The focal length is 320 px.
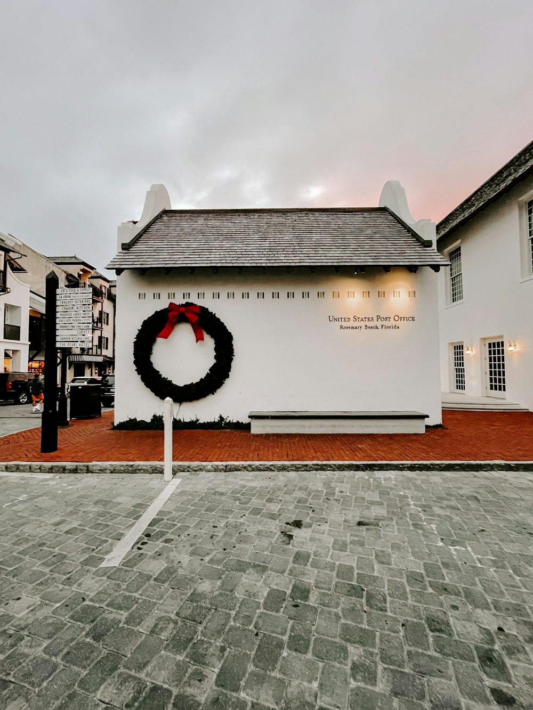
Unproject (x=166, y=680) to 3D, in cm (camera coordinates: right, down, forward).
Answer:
(-61, 200, 194)

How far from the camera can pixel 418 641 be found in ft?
7.30

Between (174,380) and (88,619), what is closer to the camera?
(88,619)

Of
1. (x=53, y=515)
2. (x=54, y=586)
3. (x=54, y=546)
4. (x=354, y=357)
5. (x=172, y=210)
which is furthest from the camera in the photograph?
(x=172, y=210)

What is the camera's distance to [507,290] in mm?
13078

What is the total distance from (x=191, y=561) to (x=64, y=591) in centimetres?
108

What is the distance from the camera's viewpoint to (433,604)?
2.59 meters

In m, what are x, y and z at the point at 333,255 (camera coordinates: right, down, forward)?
(1.98, -2.95, 9.33)

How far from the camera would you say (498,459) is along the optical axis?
6.16 meters

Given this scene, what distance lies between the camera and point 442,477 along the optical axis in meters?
5.63

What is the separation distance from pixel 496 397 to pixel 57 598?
16.7m

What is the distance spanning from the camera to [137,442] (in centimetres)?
781

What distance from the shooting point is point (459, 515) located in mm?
4125

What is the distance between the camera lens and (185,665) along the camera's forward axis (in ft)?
6.69

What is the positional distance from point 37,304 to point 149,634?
1458 inches

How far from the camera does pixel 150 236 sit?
10.5 m

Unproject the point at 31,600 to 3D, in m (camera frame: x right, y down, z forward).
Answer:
(-1.95, 2.04, 2.62)

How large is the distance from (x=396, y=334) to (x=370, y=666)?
28.2ft

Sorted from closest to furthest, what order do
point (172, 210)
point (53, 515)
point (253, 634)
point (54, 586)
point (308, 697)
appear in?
point (308, 697)
point (253, 634)
point (54, 586)
point (53, 515)
point (172, 210)

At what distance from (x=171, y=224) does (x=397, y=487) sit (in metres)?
10.7

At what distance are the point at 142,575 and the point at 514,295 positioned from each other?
1550 cm

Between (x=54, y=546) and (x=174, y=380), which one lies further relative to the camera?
(x=174, y=380)

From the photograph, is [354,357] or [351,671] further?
[354,357]
